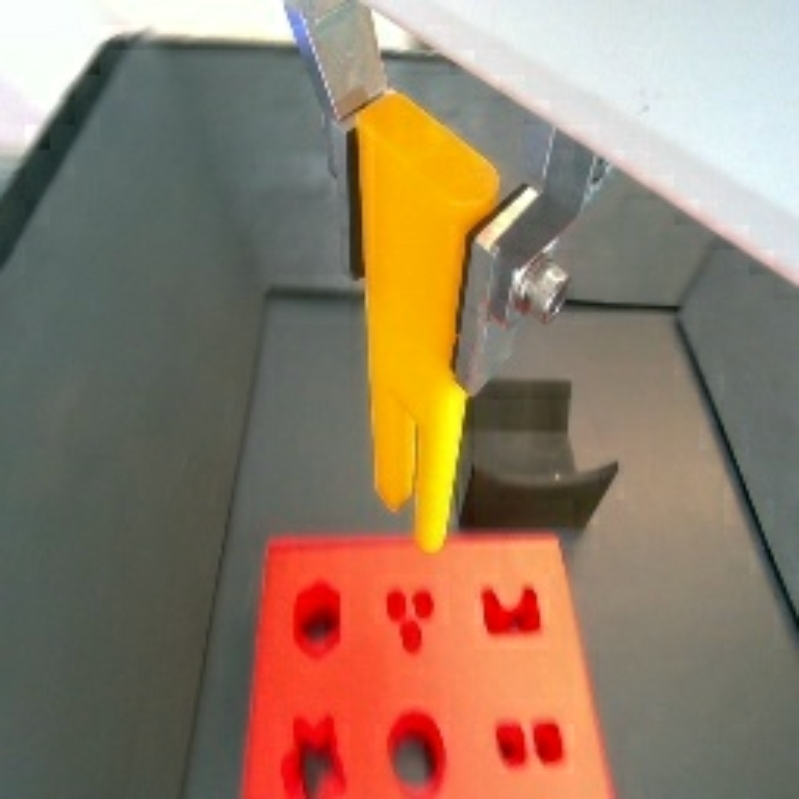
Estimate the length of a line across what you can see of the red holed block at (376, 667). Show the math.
Real span ≈ 22.5 cm
Endpoints: (257, 667), (582, 667)
Span in pixels = 582 - 257 = 325 px
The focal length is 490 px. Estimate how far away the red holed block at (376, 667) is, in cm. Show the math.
Distance from the camera = focal length · real span / span in pixels = 490 · 22.5 / 325 = 33.9 cm
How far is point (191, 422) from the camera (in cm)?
42.5
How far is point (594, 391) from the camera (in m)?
0.531
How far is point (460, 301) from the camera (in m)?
0.123
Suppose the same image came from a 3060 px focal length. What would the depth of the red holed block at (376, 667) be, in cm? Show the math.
Distance from the camera = focal length · real span / span in pixels = 3060 · 22.5 / 325 = 211.8 cm
